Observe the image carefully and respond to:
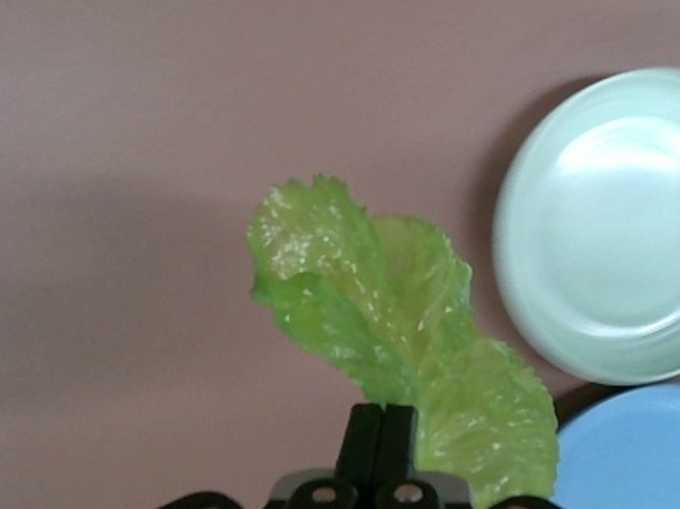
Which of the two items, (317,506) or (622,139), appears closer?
(317,506)

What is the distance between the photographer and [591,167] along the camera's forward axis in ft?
1.325

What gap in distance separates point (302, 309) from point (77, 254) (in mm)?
269

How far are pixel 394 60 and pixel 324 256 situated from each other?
254mm

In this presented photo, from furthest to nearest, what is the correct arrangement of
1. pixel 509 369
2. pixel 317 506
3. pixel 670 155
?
pixel 670 155, pixel 509 369, pixel 317 506

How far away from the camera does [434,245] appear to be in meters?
0.173

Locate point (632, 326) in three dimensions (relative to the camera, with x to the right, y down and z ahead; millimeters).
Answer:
(192, 48, 419)

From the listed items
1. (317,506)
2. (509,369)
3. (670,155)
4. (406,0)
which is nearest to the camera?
(317,506)

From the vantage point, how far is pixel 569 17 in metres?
0.391

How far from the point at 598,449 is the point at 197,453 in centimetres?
25.8

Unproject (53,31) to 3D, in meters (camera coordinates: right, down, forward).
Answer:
(-0.152, -0.120, 0.368)

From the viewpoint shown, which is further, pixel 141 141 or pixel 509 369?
pixel 141 141

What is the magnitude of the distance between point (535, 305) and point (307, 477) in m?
0.300

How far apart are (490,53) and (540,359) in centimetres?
19.8

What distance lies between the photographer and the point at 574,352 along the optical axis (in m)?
0.407

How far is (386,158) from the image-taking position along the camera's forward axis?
39.7cm

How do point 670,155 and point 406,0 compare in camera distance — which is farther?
point 670,155

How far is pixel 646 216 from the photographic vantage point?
0.412 meters

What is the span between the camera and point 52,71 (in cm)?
37.2

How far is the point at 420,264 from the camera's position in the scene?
0.562ft

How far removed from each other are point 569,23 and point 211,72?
0.218 m

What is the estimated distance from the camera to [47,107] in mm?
375

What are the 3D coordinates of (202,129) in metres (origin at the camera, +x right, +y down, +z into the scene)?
(-0.076, -0.071, 0.384)
